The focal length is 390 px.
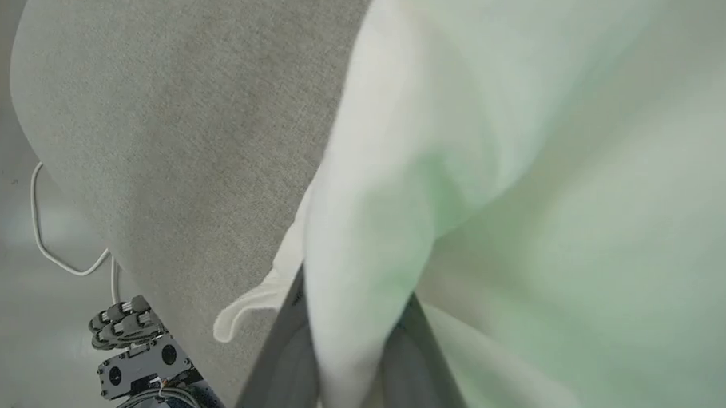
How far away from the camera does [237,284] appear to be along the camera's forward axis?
0.665ft

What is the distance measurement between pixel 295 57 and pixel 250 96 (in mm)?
34

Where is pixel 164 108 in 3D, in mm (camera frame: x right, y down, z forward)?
(-132, -63, 263)

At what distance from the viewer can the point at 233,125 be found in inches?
8.71

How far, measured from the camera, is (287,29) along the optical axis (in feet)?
0.71

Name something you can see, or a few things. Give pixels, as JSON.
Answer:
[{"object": "floor", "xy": [3, 243]}]

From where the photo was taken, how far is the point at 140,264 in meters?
0.25

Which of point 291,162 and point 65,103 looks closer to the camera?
point 291,162

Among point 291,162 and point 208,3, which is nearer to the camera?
point 291,162

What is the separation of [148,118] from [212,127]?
0.245ft

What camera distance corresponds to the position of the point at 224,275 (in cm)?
20.9

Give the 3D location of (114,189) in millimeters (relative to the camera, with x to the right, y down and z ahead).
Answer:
(-181, -11, 283)

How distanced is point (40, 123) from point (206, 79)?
9.30 inches

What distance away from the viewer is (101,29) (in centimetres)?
33.1

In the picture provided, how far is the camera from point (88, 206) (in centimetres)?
30.1

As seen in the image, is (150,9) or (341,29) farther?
(150,9)

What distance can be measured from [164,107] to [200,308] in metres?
0.14

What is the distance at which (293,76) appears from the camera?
0.20 meters
